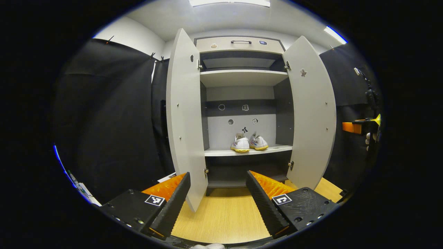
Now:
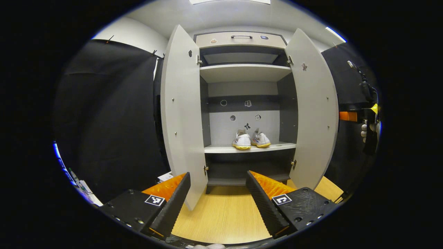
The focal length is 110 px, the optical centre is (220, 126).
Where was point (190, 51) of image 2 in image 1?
[192, 56]
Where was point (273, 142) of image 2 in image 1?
[271, 145]
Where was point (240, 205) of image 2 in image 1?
[240, 206]
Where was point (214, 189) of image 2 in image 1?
[214, 191]
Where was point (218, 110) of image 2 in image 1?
[217, 114]
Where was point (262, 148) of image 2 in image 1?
[260, 150]
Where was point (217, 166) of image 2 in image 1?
[216, 168]
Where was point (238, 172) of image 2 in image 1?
[237, 174]
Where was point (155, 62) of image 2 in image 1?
[153, 65]
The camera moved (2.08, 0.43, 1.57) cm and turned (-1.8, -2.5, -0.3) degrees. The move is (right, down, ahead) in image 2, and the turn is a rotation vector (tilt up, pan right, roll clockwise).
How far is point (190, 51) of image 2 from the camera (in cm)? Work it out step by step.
Match in image 1: (192, 56)
Lens distortion: too large to triangulate
Depth ≈ 33.3 cm
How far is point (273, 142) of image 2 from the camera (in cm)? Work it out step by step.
Match in image 1: (271, 145)
Lens distortion: too large to triangulate
Depth ≈ 72.8 cm
